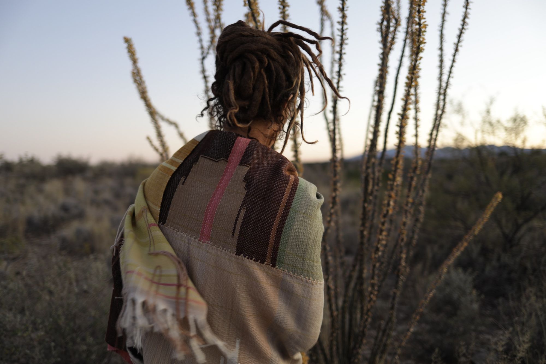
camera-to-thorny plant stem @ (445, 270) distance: 1.44 metres
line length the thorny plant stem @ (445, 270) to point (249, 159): 1.00 metres
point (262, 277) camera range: 0.84 metres
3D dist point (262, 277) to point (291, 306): 0.10 metres
